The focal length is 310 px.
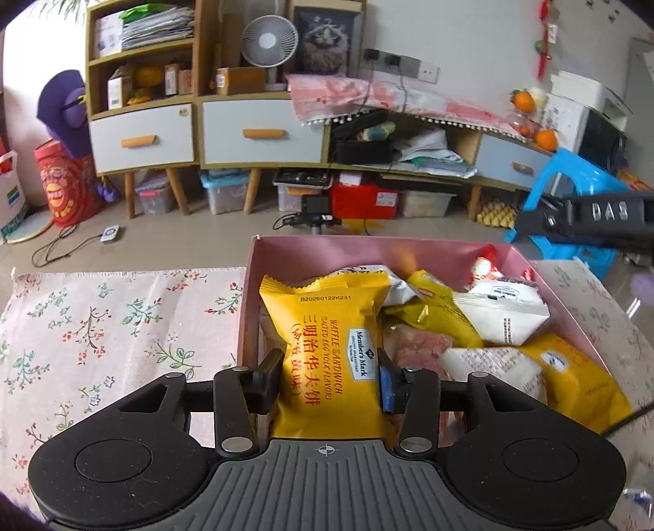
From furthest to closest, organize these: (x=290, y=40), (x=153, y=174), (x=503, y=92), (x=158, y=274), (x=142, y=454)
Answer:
(x=503, y=92) → (x=153, y=174) → (x=290, y=40) → (x=158, y=274) → (x=142, y=454)

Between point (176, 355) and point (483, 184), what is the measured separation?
113.7cm

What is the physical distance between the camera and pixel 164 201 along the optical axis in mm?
922

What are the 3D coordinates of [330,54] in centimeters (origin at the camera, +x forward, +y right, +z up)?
(86.3, 0.9, 80.9)

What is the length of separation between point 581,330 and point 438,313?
0.13 m

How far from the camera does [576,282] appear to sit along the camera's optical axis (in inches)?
12.65

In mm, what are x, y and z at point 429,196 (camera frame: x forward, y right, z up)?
(1048, 372, 316)

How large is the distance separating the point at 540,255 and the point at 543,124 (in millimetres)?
628

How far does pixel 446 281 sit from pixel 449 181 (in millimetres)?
855

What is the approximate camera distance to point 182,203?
92.9cm

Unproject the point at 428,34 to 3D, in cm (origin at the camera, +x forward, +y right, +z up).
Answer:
(84.3, 39.0, 96.4)

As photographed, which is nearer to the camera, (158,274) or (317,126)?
(158,274)

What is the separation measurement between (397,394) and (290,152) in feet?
2.89

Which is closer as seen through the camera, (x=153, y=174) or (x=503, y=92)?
(x=153, y=174)

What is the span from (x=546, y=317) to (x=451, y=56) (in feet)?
4.07

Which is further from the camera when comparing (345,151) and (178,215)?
(178,215)

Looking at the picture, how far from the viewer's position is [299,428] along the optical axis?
4.24 inches

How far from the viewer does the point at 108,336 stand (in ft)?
0.63

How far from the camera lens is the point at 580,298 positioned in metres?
0.29

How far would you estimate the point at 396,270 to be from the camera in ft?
0.87

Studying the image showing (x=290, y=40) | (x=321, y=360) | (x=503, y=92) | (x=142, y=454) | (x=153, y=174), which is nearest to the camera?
(x=142, y=454)

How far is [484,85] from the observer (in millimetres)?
972

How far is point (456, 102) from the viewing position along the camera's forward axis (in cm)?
86.1
